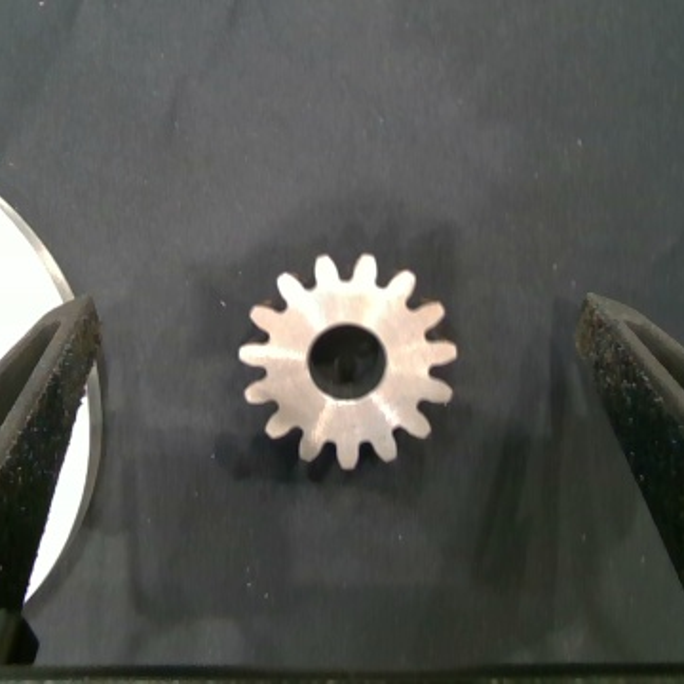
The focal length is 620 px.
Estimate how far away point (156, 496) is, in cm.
15.4
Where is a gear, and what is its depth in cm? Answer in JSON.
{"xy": [350, 354], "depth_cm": 14.4}
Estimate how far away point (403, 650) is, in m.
0.153
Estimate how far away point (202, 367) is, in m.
0.149
